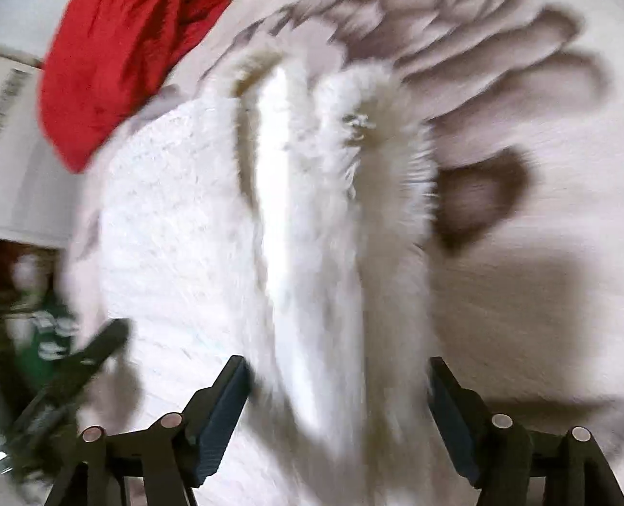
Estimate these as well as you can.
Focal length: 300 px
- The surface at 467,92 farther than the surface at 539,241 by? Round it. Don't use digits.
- One inch.
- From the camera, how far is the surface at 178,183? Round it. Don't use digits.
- Six inches.
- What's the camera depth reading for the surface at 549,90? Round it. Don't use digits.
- Three inches.
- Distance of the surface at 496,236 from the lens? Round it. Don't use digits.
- Four inches.
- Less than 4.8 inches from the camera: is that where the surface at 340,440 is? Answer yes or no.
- Yes.
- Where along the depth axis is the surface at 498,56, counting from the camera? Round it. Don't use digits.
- Four inches.
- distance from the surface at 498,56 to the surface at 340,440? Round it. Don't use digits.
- Seven inches.
